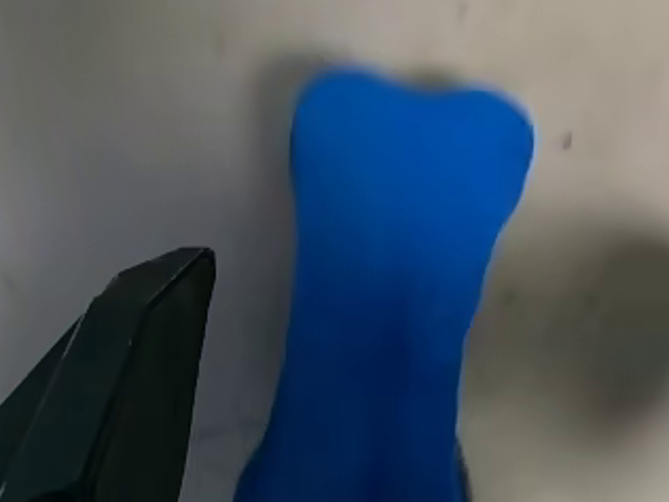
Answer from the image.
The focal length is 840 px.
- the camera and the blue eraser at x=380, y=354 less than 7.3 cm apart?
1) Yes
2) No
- 2
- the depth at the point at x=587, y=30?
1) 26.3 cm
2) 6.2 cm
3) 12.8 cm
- 3
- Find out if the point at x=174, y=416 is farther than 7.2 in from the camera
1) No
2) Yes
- 1
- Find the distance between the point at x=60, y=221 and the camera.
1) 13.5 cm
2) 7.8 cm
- 1
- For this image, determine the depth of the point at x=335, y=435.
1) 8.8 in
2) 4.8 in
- 2
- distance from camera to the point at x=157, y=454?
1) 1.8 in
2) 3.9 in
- 2
